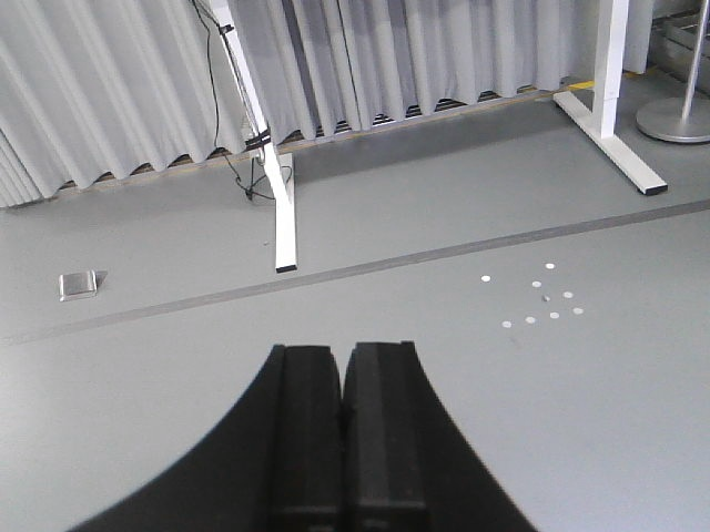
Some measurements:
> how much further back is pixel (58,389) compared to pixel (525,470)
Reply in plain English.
It's 396 millimeters deeper.
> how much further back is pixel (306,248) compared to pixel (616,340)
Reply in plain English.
It's 479 millimeters deeper.
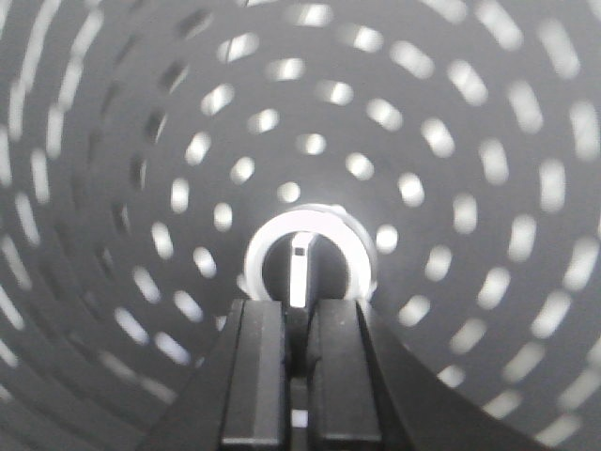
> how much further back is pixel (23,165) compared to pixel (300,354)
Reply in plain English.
It's 43 millimeters deeper.
